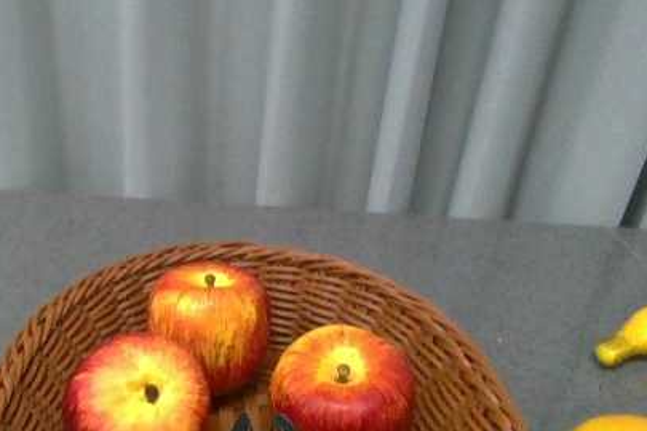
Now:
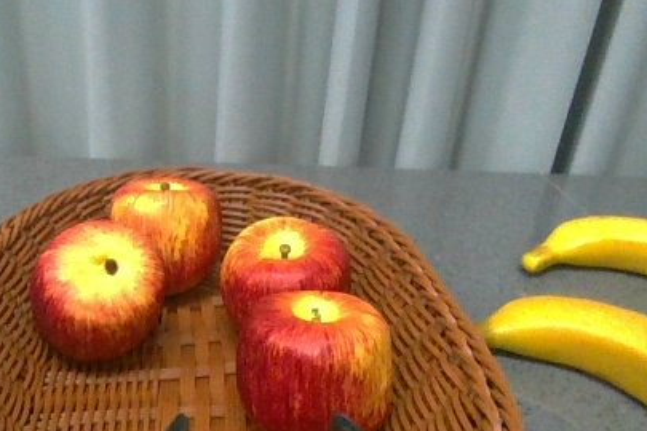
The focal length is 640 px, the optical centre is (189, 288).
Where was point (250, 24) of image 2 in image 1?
[299, 63]
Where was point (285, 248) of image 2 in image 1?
[343, 369]
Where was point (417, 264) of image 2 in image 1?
[491, 391]
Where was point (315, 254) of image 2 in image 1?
[377, 381]
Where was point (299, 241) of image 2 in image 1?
[359, 361]
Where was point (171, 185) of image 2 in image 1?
[217, 278]
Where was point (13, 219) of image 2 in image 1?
[44, 311]
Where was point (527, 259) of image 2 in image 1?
[604, 351]
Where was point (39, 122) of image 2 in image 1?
[72, 155]
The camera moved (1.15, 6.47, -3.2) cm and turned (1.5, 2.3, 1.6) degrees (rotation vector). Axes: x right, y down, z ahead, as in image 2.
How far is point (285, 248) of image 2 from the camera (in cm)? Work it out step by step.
Match in image 1: (343, 369)
Lens distortion: small
With the camera's turn undone = (343, 369) rotated by (-1.5, -2.3, -1.6) degrees = (319, 381)
Disparity in y = 381 − 248 = 133 px
Pixels from centre = 381 − 288 = 93 px
Depth = (focal length × move down − pixels from centre × move ahead) / disparity = (640 × 6.47 − 93 × (-3.2)) / 133 = (4140.8 − (-297.6)) / 133 = 4438.4 / 133 = 33.4 cm
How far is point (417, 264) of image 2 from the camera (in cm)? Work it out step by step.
Match in image 1: (491, 391)
Lens distortion: small
With the camera's turn undone = (491, 391) rotated by (-1.5, -2.3, -1.6) degrees = (464, 398)
Disparity in y = 398 − 264 = 134 px
Pixels from centre = 398 − 288 = 110 px
Depth = (focal length × move down − pixels from centre × move ahead) / disparity = (640 × 6.47 − 110 × (-3.2)) / 134 = (4140.8 − (-352)) / 134 = 4492.8 / 134 = 33.5 cm
